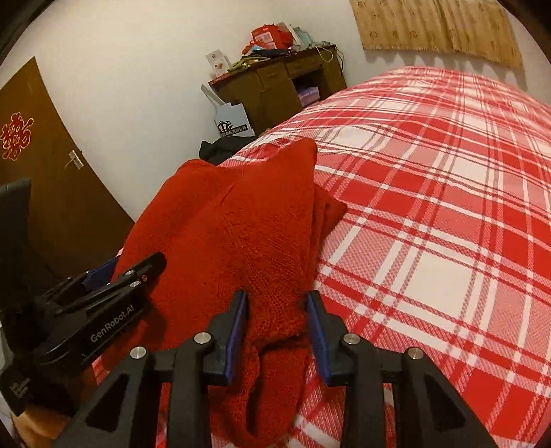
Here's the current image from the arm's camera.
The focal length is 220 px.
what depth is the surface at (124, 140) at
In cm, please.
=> 121.7 cm
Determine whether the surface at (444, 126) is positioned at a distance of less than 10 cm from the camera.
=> no
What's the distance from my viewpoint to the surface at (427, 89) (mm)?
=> 375 mm
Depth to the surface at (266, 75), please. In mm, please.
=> 1257 mm
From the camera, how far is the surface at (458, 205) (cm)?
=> 14.1 cm
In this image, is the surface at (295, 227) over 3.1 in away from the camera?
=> yes
